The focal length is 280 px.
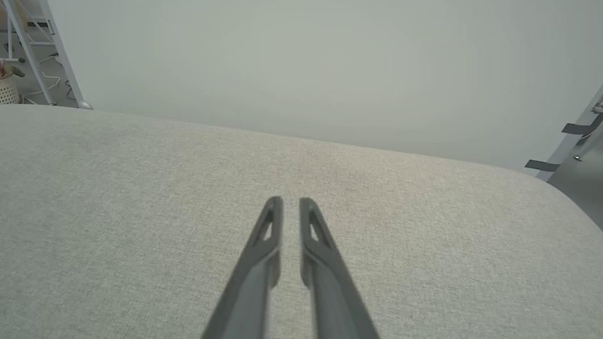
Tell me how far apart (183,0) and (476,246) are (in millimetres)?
650

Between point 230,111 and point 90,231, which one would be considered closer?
point 90,231

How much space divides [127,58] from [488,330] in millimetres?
816

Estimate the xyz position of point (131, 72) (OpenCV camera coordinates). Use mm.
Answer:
(-426, -243, 667)

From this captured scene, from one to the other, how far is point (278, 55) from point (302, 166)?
313 mm

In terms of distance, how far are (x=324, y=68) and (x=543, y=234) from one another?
1.468ft

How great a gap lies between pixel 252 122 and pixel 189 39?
22.7cm

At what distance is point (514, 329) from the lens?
9.07 inches

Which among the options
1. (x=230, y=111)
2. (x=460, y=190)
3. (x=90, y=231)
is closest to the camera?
(x=90, y=231)

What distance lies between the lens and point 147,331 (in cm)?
19.1

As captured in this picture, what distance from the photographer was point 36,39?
6.778 ft

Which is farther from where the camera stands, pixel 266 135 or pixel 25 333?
pixel 266 135

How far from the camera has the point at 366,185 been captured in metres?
0.36

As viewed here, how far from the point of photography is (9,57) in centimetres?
169.9

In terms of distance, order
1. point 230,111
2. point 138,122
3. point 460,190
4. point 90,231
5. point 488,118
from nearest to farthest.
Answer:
point 90,231 → point 460,190 → point 138,122 → point 488,118 → point 230,111

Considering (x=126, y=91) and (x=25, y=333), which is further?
(x=126, y=91)

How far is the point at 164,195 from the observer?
0.30m

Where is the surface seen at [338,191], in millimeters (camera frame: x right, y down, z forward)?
(44, 28, 344)

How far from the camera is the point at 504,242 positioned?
312 millimetres

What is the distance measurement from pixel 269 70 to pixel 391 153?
320 mm

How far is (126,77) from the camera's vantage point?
0.68 metres

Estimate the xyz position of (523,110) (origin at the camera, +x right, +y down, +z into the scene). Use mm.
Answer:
(438, -117, 576)

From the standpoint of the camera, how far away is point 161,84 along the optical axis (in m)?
0.67
